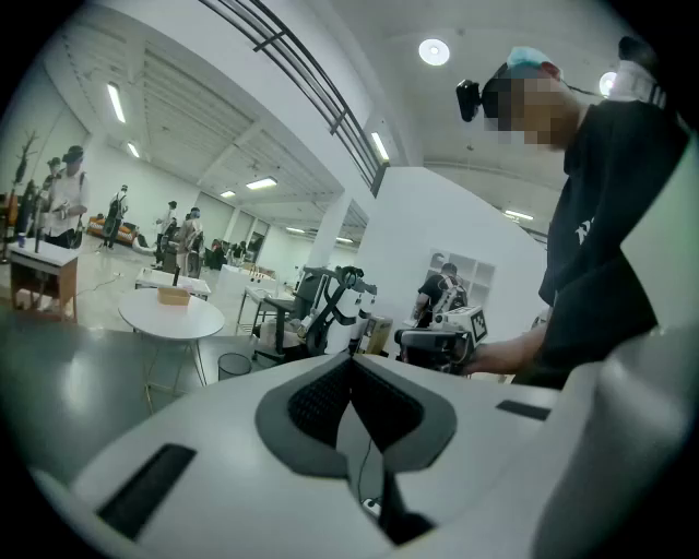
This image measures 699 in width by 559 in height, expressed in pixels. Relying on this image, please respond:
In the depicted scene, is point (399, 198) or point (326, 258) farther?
point (399, 198)

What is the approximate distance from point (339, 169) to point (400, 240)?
153.2 cm

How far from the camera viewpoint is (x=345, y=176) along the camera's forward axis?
2148 mm

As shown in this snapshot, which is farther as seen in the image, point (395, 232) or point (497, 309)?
point (395, 232)

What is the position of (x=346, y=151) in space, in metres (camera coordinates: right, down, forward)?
(-0.024, -1.766, 1.972)

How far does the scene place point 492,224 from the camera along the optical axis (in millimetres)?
2108

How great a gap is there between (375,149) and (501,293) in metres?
3.296

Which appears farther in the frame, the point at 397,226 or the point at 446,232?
the point at 397,226

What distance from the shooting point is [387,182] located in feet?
10.341

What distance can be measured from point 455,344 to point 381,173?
12.083 feet

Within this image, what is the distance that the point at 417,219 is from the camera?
8.831 feet

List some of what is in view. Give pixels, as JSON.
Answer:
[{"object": "table", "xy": [170, 318]}, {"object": "container", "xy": [173, 294]}]

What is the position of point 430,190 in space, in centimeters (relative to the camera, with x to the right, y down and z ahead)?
(152.4, -161.6, 266.6)

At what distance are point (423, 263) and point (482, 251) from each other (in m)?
0.965

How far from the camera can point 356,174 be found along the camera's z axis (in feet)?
7.496

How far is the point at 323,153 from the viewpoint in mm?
1737

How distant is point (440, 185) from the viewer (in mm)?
2592

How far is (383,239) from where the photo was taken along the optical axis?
2952mm
